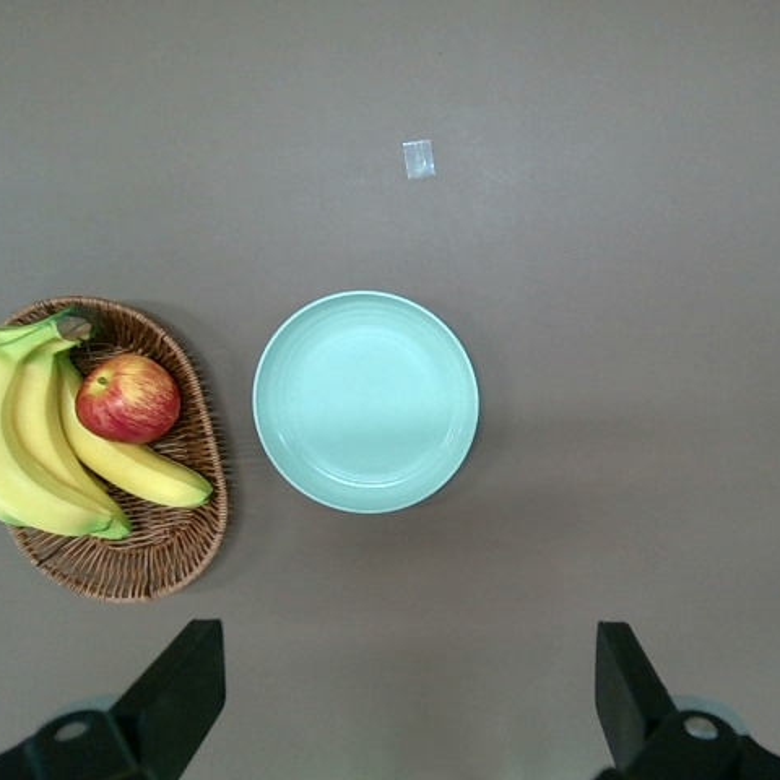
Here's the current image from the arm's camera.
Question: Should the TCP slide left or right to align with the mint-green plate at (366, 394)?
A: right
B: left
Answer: B

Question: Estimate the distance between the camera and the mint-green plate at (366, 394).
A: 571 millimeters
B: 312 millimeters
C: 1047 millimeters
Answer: A

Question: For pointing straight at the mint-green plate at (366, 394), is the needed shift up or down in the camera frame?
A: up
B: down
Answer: A

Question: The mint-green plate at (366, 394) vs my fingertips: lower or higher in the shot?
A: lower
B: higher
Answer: B

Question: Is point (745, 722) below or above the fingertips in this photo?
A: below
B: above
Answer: A

